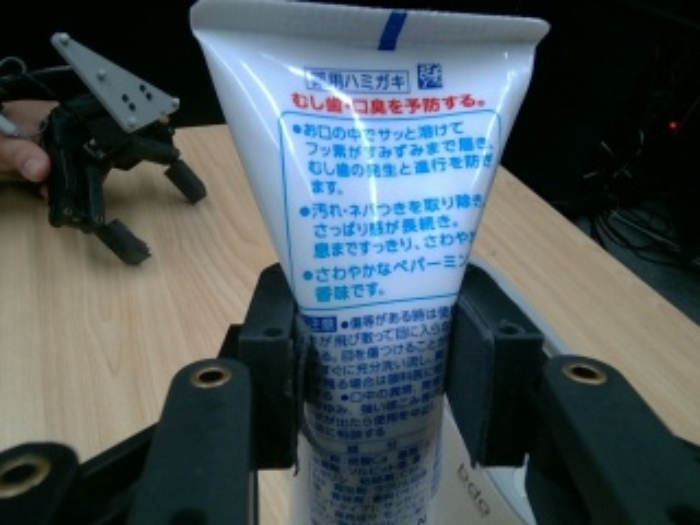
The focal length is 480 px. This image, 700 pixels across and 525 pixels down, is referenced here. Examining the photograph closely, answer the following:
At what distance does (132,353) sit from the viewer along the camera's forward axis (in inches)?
12.64

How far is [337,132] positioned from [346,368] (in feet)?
0.134

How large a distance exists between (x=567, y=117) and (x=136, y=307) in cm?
151.5

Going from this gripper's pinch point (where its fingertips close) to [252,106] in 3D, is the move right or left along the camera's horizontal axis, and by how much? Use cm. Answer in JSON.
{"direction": "left", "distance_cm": 2.0}

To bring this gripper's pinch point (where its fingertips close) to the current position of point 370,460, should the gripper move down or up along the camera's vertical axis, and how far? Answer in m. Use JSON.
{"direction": "down", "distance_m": 0.031}

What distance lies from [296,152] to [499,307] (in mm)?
43

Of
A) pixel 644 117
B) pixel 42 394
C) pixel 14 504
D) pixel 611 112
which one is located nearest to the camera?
pixel 14 504

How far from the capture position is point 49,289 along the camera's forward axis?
348mm

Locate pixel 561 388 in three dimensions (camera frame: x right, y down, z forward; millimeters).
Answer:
(29, 17, 67)

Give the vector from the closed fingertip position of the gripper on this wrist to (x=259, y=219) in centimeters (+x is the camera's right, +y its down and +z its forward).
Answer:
(-9.1, -4.7, 34.0)

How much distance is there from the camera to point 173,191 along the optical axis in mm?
462

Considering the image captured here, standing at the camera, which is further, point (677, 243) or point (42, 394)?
point (677, 243)

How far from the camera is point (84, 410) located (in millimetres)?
285

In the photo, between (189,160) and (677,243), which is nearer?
(189,160)

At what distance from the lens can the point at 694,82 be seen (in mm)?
1671

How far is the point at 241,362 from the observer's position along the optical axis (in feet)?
0.237

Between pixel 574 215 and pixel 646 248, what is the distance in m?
0.292

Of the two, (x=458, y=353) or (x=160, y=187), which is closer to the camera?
(x=458, y=353)

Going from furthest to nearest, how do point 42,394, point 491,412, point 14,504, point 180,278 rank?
point 180,278 > point 42,394 > point 491,412 > point 14,504

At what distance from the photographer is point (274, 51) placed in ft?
0.249

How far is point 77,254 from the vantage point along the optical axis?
378 mm

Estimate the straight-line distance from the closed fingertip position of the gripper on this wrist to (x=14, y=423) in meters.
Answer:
0.272

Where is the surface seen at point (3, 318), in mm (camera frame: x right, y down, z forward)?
(-243, 39, 322)

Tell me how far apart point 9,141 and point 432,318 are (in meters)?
0.382

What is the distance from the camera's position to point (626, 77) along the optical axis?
54.33 inches

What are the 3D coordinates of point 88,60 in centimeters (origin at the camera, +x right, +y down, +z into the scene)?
(-17.5, -13.5, 30.9)

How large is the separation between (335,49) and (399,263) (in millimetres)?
37
